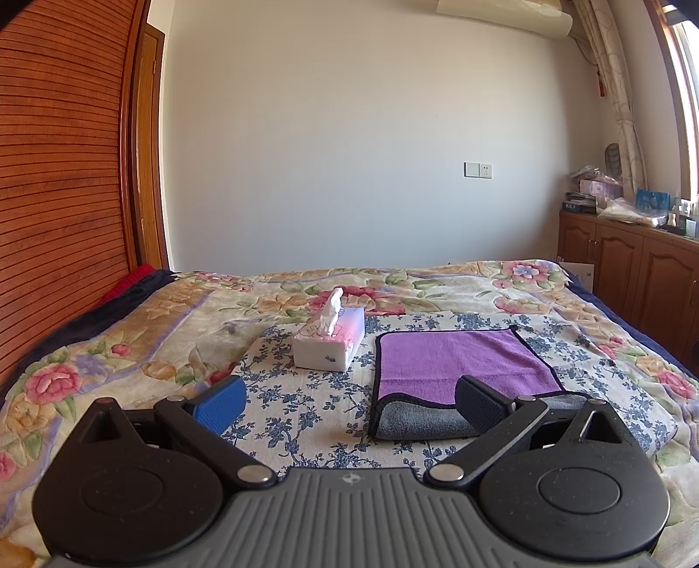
| depth to the floral bed cover at (x=131, y=350) | 1.8 feet |
| farther from camera (the surface at (x=300, y=250) vs the purple towel at (x=459, y=363)) | The surface at (x=300, y=250) |
| depth to the surface at (x=547, y=263) | 3.4 feet |
| distance camera to the surface at (x=534, y=133) | 5.0 feet |
